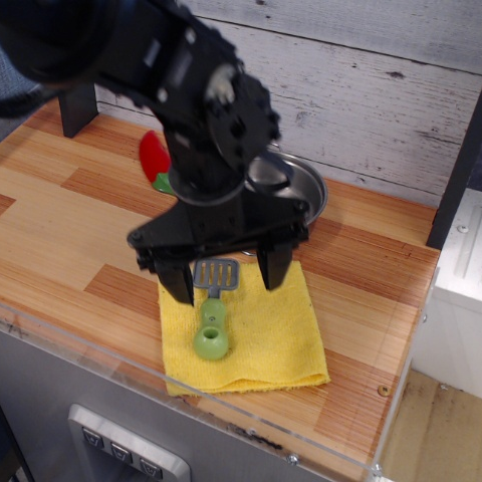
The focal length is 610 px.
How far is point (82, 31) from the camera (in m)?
0.17
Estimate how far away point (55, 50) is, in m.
0.17
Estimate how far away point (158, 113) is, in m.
0.28
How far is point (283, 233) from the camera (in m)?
0.34
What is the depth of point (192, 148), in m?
0.27
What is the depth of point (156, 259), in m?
0.35
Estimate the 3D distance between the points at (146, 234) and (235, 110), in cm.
11.1
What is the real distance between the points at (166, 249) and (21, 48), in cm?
18.3
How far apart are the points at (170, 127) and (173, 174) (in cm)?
3.4
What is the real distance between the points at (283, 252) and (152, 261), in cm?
7.6
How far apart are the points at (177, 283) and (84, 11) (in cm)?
21.5
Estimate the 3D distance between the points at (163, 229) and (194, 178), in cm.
5.7
